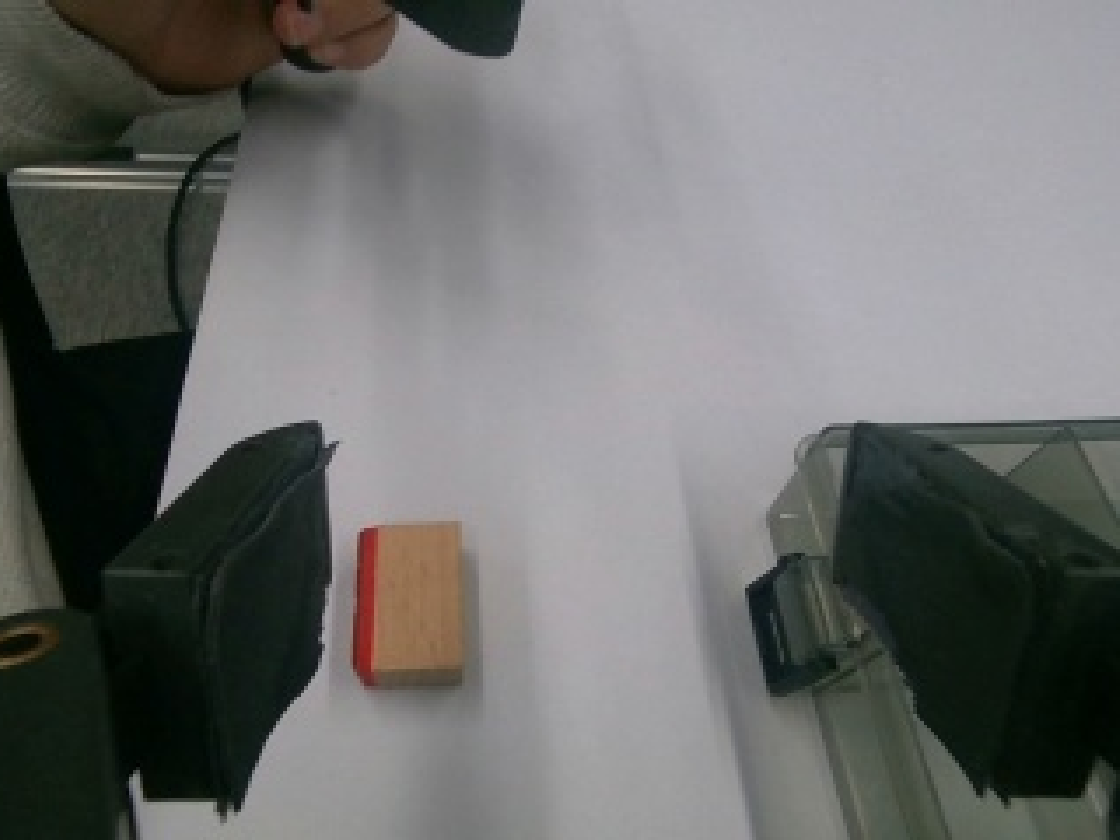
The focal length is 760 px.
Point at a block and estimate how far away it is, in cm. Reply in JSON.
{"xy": [411, 572], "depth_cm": 17.7}
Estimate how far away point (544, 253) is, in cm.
25.7
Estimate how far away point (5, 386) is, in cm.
23.3
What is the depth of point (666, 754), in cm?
17.4
